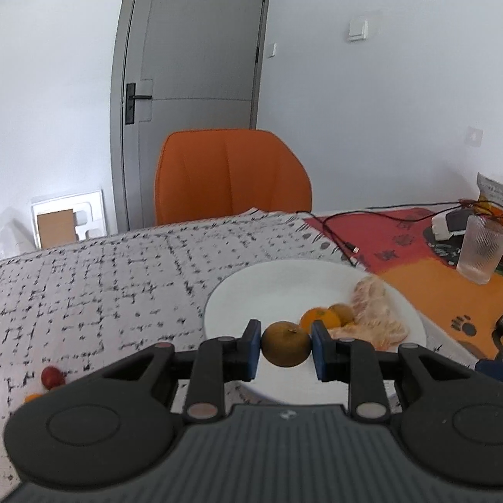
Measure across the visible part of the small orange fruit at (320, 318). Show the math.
Physical size ≈ 3.6 cm
Edge pixels: (300, 322), (337, 315)
Apparent size = √((337 − 300)² + (322 − 315)²) = 38 px
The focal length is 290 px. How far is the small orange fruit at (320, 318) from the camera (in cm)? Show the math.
Depth = focal length × physical size / apparent size = 290 × 3.6 / 38 = 27.5 cm
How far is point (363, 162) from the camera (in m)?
1.029
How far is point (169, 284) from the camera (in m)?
0.329
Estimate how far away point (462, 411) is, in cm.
5.3
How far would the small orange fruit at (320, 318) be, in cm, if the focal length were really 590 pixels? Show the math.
Depth = focal length × physical size / apparent size = 590 × 3.6 / 38 = 55.9 cm
